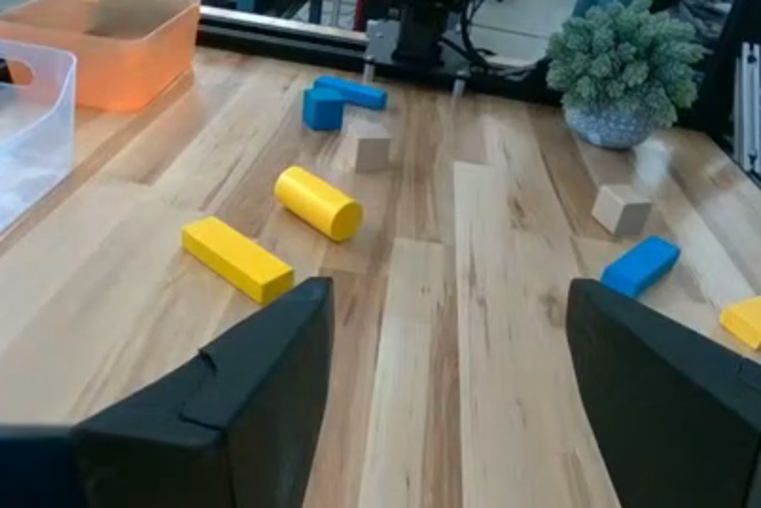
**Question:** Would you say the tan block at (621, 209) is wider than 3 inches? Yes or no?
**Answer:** no

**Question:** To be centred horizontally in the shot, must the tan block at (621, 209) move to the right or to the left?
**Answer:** left

